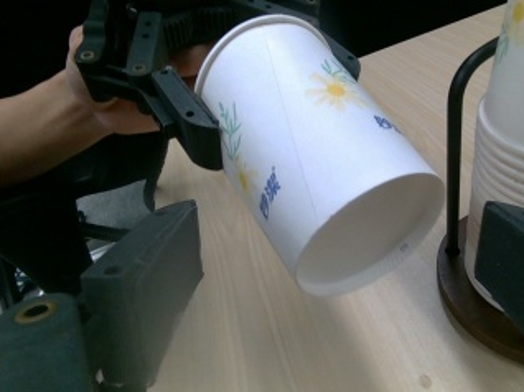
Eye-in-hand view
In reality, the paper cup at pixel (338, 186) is 51 mm wide.
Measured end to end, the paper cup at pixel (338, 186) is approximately 100 mm.
